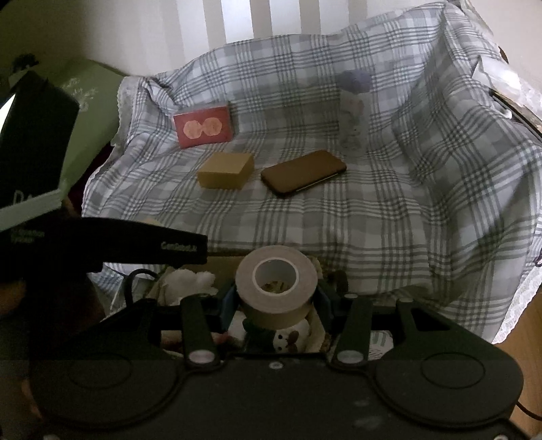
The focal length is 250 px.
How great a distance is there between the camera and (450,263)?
0.993 ft

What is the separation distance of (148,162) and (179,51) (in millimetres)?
355

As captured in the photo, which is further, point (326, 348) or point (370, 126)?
point (370, 126)

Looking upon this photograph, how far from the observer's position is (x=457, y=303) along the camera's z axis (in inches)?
10.58

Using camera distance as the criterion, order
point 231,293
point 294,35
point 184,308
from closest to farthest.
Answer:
point 184,308 → point 231,293 → point 294,35

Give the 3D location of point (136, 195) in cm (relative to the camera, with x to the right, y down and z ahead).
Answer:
(-29.1, -5.8, 46.3)

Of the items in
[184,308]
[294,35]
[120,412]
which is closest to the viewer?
[120,412]

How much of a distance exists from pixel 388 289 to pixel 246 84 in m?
0.561

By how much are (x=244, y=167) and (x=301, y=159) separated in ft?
0.365

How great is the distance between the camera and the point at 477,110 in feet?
0.862

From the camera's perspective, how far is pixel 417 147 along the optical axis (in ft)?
1.354

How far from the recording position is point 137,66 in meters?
0.594

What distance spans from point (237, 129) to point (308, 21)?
362mm

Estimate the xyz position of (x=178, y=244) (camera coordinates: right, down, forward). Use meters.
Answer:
(-0.053, 0.011, 0.129)

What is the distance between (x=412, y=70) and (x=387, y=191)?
1.141ft

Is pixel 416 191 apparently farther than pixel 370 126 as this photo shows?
No

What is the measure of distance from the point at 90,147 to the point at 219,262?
422mm

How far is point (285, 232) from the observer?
369mm

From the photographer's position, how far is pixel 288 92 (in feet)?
1.857

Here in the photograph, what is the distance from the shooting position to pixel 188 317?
7.8 cm

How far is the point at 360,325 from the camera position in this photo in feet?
0.236

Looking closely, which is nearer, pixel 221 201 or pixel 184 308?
pixel 184 308

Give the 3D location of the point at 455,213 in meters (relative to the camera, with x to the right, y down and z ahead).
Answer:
(0.256, -0.015, 0.304)
